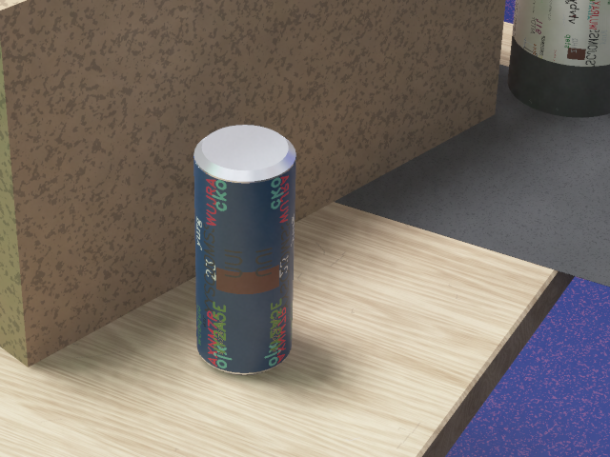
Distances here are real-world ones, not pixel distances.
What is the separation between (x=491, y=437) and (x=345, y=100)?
855 millimetres

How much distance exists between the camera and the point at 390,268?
1067 mm

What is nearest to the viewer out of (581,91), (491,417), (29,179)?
(29,179)

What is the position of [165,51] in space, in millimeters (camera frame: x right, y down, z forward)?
(-75, -95, 954)

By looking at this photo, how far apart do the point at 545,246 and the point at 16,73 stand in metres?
0.367

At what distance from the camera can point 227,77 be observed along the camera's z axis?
1.000 metres

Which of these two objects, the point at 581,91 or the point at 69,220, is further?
the point at 581,91

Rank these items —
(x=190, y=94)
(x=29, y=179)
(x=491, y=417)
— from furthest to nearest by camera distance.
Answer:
(x=491, y=417), (x=190, y=94), (x=29, y=179)

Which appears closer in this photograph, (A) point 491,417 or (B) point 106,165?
(B) point 106,165

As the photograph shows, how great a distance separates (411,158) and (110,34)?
306 mm

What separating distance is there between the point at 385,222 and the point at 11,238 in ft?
0.874

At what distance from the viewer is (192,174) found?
1.013 meters

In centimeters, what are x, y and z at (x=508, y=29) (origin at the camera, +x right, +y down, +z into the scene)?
(15.1, -14.7, 132.0)

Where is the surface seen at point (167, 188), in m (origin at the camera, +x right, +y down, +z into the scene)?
(-0.078, -0.022, 1.003)

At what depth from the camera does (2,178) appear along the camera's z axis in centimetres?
91.9

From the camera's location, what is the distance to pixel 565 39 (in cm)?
118.6

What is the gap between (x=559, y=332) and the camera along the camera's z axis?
79.62 inches

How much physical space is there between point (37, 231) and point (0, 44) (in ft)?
0.387

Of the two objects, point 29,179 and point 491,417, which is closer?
point 29,179

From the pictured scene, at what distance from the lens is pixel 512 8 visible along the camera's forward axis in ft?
8.792

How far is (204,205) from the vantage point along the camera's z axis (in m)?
0.923

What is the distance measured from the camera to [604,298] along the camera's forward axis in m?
2.078

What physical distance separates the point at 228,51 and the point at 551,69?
0.975 feet
